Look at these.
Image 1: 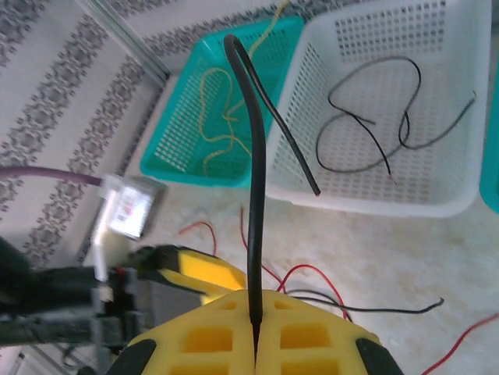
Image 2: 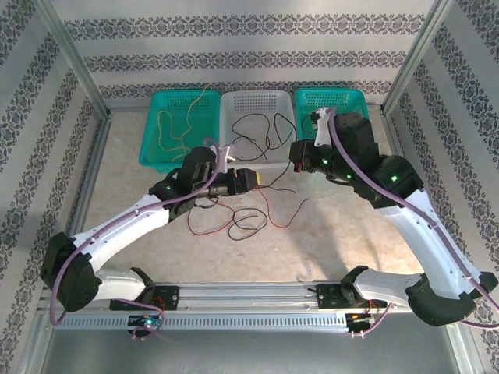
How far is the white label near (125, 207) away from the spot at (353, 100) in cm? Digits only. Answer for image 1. 46.0
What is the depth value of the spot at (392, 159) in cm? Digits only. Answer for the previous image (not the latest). 46.7
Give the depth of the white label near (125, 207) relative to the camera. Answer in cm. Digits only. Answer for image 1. 21.5
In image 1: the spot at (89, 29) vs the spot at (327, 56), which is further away spot at (89, 29)
